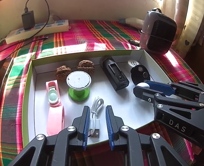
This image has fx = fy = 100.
point-to-point distance the pink strap near (55, 105)–the power strip near (36, 29)	30 cm.
depth gap the fan near (157, 31) vs the black case near (115, 74)	6 cm.
measured depth of the plaid cloth near (80, 39)	27 cm.
distance camera to the power strip near (36, 29)	26 cm.
viewer distance to the pink strap near (55, 105)	12 cm.
Euclidean distance the plaid cloth near (80, 39) to the green spool near (79, 86)	19 cm.
